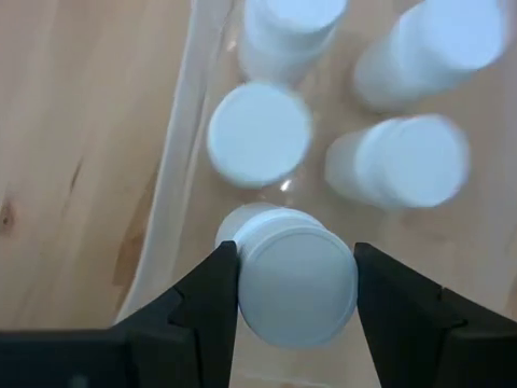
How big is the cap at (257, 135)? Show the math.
True size ≈ 4.0 cm
Endpoints: (220, 172), (297, 96)
Size in pixels = √((297 - 220)² + (172 - 96)²) = 108 px
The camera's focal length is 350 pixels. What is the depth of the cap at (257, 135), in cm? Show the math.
Depth = focal length · true size / size in pixels = 350 · 4.0 / 108 = 13.0 cm
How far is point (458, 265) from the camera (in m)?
0.23
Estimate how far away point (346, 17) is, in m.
0.21
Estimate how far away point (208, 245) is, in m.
0.20
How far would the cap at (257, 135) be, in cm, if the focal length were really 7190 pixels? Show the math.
Depth = focal length · true size / size in pixels = 7190 · 4.0 / 108 = 266.3 cm
